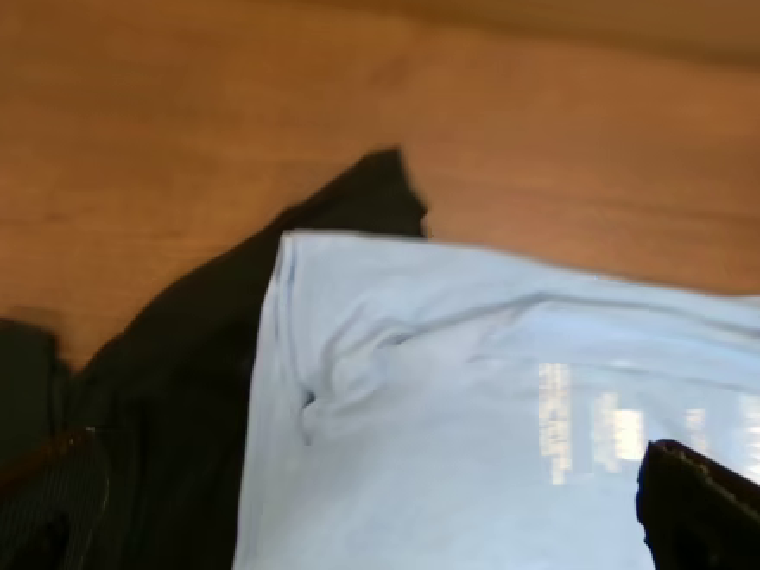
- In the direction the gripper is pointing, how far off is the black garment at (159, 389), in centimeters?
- About 29.5 centimeters.
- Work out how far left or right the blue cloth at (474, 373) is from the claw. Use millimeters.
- For the blue cloth at (474, 373): 86 millimeters right.
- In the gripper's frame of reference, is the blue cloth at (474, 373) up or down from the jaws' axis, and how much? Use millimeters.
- In the gripper's frame, the vertical correction needed to align with the blue cloth at (474, 373) is 232 millimeters down.
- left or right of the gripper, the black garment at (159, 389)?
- Pretty sure it's left.
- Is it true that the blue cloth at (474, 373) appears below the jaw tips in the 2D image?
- No.
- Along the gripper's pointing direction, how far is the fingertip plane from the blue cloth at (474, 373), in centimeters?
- 32.6 centimeters ahead.
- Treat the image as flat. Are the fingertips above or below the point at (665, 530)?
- In the image, the fingertips are above the point at (665, 530).
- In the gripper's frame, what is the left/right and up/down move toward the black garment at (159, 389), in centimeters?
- The gripper should go 17.8 centimeters left and 22.6 centimeters down.
